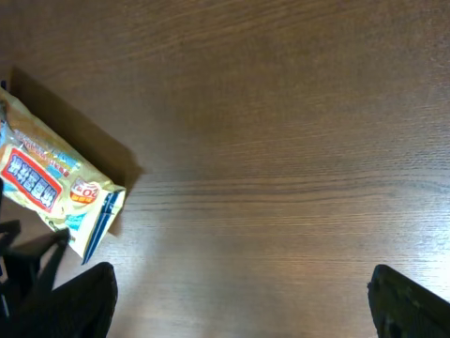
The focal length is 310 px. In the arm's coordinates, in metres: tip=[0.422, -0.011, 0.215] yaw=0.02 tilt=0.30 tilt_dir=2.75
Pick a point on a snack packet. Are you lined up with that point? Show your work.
Snack packet: at (53, 183)
Spot straight below the gripper: (305, 137)
Offset right in the image ≈ -0.278 m
Offset up in the image ≈ -0.062 m
Image right, in the arm's axes = (cos(yaw), sin(yaw)) = (cos(0.02), sin(0.02)) = (1.000, 0.020)
Image up, in the arm's axes = (-sin(yaw), cos(yaw)) = (-0.020, 1.000)
Move = offset right × image right + offset up × image up = -0.278 × (1.000, 0.020) + (-0.062) × (-0.020, 1.000) = (-0.277, -0.068) m
New position = tip + move = (0.422, -0.011) + (-0.277, -0.068) = (0.145, -0.079) m
Distance to move = √((-0.277)² + (-0.068)²) = 0.285 m
Lined up (within 0.02 m)? 0.285 ≥ 0.02, so no
